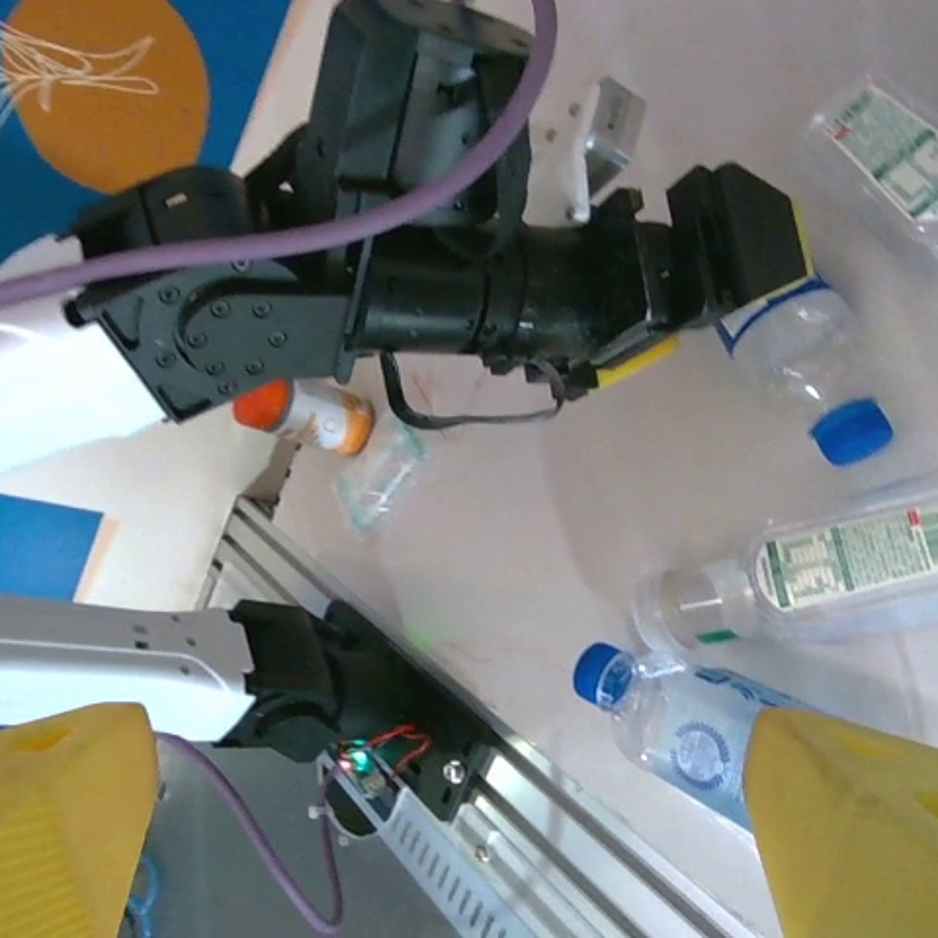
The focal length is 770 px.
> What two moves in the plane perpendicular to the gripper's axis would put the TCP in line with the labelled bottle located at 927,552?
Right: 18 cm; down: 9 cm
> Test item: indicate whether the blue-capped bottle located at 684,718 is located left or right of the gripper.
Right
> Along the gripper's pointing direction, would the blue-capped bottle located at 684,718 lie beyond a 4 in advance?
Yes
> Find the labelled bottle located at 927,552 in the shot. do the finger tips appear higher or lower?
Lower
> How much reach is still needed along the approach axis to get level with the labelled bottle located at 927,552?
Approximately 18 cm
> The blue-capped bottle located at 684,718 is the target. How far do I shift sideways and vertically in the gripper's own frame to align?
Right: 11 cm; down: 18 cm
